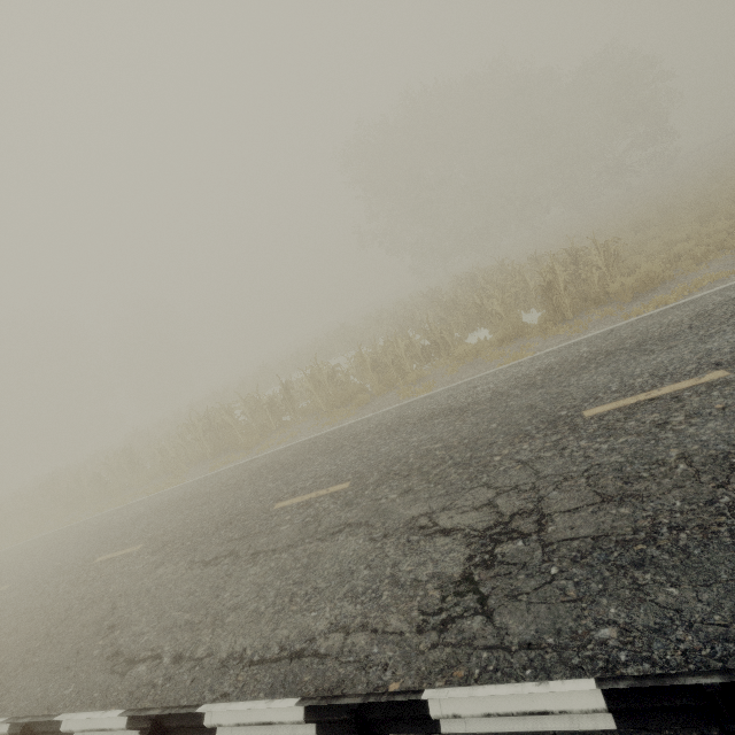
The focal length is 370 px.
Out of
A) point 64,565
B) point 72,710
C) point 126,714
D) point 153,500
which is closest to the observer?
point 126,714

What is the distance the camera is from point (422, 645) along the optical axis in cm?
344

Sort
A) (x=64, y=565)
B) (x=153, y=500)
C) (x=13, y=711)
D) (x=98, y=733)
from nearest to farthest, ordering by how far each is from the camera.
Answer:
(x=98, y=733) → (x=13, y=711) → (x=64, y=565) → (x=153, y=500)

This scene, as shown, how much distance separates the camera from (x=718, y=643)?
2.50m

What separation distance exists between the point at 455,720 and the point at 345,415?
9811mm

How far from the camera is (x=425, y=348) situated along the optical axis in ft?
46.8

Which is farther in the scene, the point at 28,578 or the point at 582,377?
the point at 28,578

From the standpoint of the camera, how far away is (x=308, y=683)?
363cm

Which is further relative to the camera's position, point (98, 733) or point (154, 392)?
point (154, 392)

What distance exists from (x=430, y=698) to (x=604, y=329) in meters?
8.39

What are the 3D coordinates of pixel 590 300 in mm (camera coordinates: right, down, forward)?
(6406, -1927, 10539)

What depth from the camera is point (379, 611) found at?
399 centimetres

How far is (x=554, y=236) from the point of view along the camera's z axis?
29.9 metres

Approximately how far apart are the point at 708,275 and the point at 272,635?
1171cm

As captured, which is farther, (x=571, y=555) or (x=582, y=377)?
(x=582, y=377)

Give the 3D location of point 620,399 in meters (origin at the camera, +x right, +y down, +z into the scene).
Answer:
(3.71, 0.46, 5.38)
